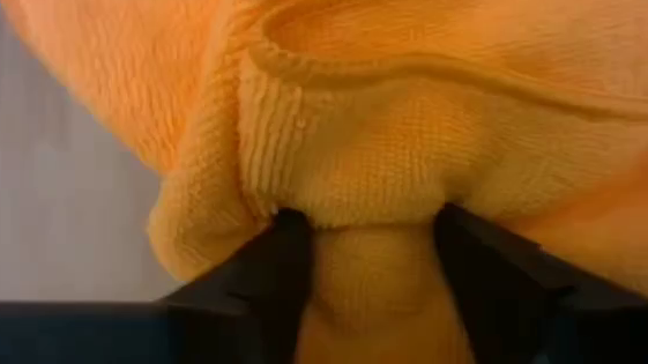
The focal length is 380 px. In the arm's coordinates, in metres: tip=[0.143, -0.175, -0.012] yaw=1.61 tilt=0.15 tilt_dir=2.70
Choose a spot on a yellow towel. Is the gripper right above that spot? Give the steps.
Yellow towel: pixel (476, 81)
Spot straight below the gripper: (371, 224)
Offset right in the image ≈ 0.025 m
Offset up in the image ≈ 0.041 m
Image right, in the arm's axes = (cos(yaw), sin(yaw)) = (cos(1.61), sin(1.61)) = (-0.039, 0.999)
Image up, in the arm's axes = (-sin(yaw), cos(yaw)) = (-0.999, -0.039)
Move = offset right * image right + offset up * image up = 0.025 * (-0.039, 0.999) + 0.041 * (-0.999, -0.039) = (-0.042, 0.023) m
Target = tip + move = (0.143, -0.175) + (-0.042, 0.023) = (0.101, -0.152) m
Length of the move = sqrt((-0.042)^2 + 0.023^2) = 0.048 m
Lined up (within 0.02 m)? 0.048 >= 0.02, so no
